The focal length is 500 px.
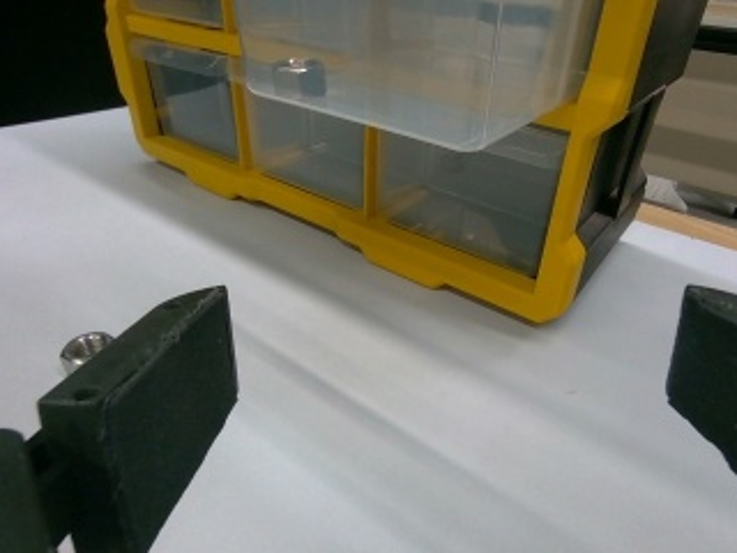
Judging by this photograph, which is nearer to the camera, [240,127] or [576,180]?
[576,180]

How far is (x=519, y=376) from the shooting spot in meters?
0.235

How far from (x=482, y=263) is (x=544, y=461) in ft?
0.379

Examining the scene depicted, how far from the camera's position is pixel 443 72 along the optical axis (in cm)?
15.8

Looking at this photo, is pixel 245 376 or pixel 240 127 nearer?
pixel 245 376

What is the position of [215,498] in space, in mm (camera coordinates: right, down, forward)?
(-54, 80, 184)

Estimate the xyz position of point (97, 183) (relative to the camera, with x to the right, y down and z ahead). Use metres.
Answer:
(-0.218, -0.076, 0.422)

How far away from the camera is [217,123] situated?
393mm

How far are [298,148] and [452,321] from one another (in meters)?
0.166

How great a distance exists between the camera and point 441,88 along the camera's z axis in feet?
0.523

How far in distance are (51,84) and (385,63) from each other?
0.748 m

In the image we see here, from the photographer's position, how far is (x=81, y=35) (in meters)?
0.746

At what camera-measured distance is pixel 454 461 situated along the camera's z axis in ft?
0.640

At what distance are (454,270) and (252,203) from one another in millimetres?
187

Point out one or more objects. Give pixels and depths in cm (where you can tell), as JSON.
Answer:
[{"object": "small nut", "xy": [84, 346]}, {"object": "open drawer", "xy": [418, 79], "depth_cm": 16.4}]

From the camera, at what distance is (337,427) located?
0.211 metres

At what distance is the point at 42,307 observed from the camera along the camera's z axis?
11.04 inches

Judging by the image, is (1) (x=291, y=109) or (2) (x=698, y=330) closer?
(2) (x=698, y=330)
